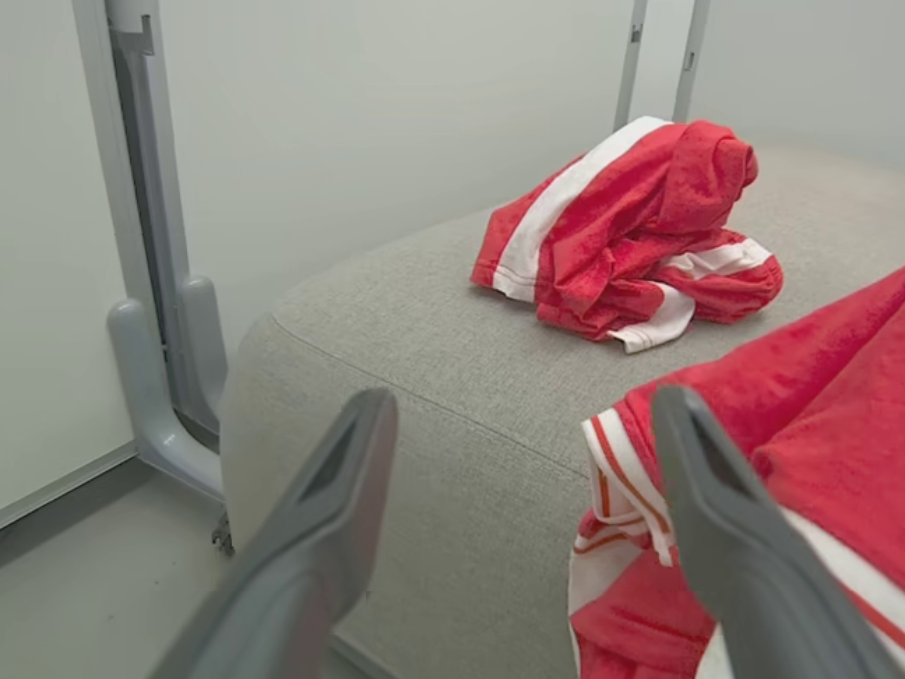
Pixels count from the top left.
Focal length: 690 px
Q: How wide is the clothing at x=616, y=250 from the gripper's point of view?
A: 17.6 centimeters.
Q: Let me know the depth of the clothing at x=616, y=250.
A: 44.5 centimeters.
